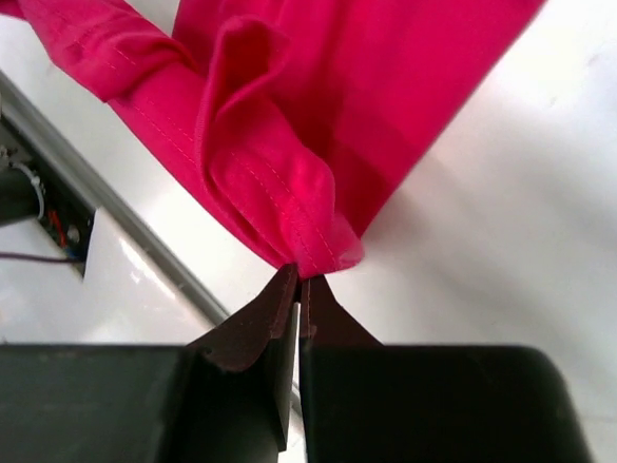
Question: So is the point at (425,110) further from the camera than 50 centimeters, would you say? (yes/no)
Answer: no

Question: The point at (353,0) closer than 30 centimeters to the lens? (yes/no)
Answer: yes

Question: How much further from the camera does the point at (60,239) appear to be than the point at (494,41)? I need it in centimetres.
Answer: 31

